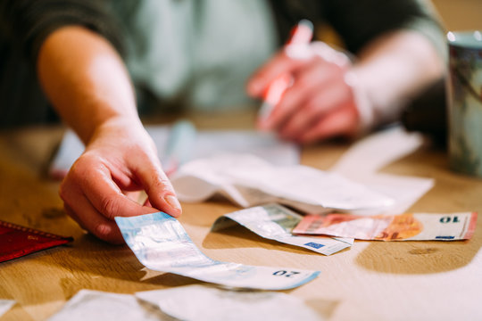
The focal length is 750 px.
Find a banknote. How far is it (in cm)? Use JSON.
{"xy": [192, 262], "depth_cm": 46.0}
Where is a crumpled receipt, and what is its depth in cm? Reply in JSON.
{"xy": [273, 185], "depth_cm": 57.9}
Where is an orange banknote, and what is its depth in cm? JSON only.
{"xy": [391, 226], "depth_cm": 51.8}
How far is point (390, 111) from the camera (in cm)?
81.4
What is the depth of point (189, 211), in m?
0.563
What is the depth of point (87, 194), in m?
0.490
